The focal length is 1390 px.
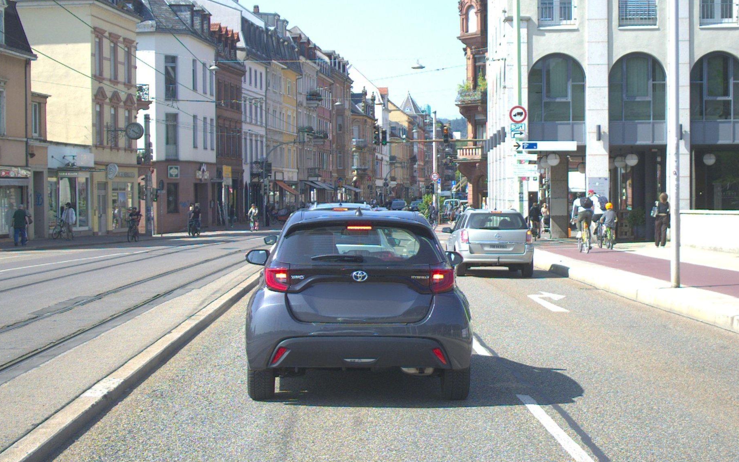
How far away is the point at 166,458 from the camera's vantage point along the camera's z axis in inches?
330

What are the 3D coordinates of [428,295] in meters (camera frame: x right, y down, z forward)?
(0.44, 0.48, 10.42)

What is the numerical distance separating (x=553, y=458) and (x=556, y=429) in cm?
114

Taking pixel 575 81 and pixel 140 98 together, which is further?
pixel 140 98

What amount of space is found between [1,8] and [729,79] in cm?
2983

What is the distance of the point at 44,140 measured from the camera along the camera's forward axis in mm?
62249

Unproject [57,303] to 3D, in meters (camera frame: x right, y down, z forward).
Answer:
(-4.67, 1.08, 20.75)

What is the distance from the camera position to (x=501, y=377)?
12.3m

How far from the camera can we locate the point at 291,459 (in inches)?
325

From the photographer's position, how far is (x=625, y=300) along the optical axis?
22.9m

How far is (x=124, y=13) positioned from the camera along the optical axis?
244 feet

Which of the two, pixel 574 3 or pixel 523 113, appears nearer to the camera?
pixel 523 113

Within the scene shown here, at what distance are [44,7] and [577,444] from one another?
216 feet

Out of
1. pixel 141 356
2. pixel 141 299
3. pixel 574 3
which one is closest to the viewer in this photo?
pixel 141 356

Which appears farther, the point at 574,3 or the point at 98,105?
the point at 98,105

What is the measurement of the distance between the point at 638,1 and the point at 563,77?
3721 millimetres

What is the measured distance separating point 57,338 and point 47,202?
50173 millimetres

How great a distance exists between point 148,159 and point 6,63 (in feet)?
68.8

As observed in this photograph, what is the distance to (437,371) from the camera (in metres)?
10.5

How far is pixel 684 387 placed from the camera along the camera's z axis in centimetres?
1187

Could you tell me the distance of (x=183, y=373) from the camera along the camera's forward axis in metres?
12.3

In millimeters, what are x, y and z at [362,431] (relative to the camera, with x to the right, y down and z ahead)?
(-51, 1354, 9453)

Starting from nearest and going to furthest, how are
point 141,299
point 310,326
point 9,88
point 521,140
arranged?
point 310,326
point 141,299
point 521,140
point 9,88
